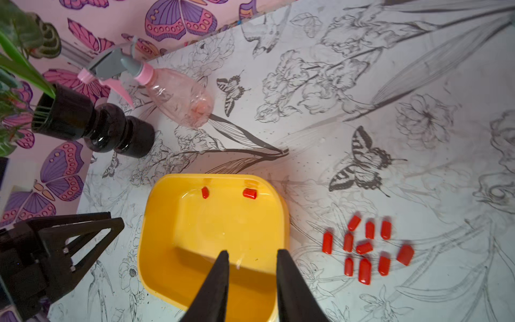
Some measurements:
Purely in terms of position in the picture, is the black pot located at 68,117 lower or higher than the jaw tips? higher
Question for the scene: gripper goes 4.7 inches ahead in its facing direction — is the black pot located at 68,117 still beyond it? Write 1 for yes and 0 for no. 1
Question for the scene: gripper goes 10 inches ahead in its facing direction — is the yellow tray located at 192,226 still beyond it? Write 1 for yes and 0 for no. 0
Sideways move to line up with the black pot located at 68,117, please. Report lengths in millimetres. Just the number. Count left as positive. 325
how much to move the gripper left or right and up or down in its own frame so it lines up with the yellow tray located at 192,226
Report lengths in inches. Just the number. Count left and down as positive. [4.5, 6.6]
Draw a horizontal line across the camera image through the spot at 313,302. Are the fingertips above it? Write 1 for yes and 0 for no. 1
